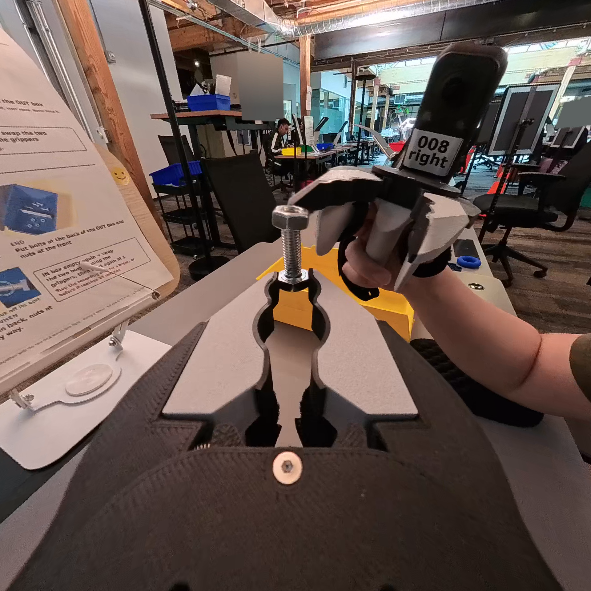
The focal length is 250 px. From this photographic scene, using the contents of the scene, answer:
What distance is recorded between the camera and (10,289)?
0.261 metres

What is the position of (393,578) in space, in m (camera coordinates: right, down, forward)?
(0.015, 0.043, 0.038)

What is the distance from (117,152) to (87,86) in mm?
499

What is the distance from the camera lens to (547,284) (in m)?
1.972

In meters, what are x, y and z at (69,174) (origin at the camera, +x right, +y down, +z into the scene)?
(-0.283, -0.151, 0.310)

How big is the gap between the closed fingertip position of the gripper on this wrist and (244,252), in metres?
0.736

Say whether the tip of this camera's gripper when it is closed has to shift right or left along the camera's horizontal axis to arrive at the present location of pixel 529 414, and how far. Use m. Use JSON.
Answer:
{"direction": "right", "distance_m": 0.321}

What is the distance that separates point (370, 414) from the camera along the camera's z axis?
0.064m

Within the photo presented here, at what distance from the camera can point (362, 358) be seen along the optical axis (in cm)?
7.9

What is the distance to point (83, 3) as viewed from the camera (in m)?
1.920

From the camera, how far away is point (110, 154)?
0.358m

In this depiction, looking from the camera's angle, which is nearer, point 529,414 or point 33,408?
point 529,414

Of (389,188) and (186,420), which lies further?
(389,188)

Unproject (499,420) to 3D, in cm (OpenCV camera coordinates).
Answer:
(28.0, 17.2, 34.0)

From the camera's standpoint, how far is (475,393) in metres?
0.362

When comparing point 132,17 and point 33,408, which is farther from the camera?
point 132,17

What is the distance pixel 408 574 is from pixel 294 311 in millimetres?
454

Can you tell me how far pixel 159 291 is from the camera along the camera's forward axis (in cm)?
38.9

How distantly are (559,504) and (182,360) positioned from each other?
1.379 ft

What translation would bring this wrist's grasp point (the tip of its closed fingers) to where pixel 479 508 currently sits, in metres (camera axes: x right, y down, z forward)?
(0.036, 0.055, -0.105)

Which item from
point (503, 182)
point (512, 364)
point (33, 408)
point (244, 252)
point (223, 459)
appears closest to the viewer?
point (223, 459)

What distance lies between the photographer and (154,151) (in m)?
4.563

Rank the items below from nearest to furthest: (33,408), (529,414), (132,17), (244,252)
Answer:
(529,414) → (33,408) → (244,252) → (132,17)

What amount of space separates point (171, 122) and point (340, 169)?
1996mm

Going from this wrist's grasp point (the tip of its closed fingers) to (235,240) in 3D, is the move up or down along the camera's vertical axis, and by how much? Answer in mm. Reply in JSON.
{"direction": "up", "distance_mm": 212}

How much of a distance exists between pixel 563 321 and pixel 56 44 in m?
5.850

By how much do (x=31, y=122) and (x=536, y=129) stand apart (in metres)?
2.041
